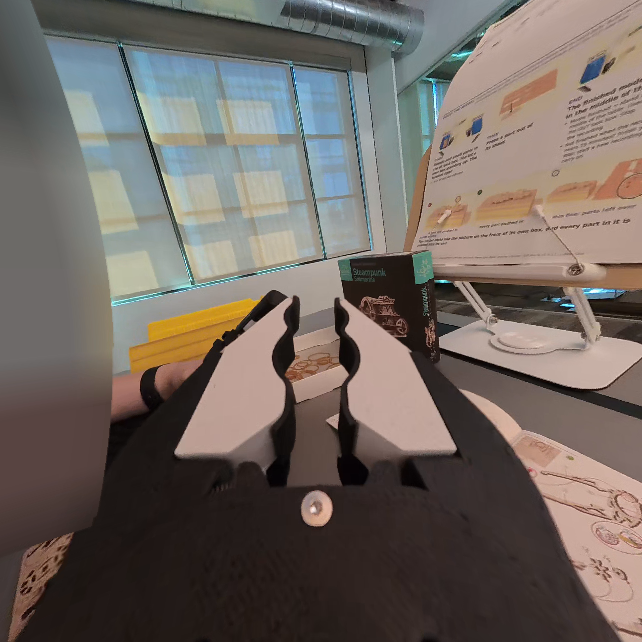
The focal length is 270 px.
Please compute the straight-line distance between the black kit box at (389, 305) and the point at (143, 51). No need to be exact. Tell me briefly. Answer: Around 334 centimetres, point to point.
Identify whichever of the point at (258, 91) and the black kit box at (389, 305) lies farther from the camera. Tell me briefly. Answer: The point at (258, 91), by depth.
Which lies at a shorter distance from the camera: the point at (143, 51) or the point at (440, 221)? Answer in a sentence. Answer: The point at (440, 221) is closest.
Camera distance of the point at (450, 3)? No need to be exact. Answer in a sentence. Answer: It's about 231 centimetres away.
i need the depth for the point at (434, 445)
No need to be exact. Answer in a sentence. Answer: The depth is 6 centimetres.
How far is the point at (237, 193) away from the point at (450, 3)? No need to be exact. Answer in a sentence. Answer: That's roughly 247 centimetres.
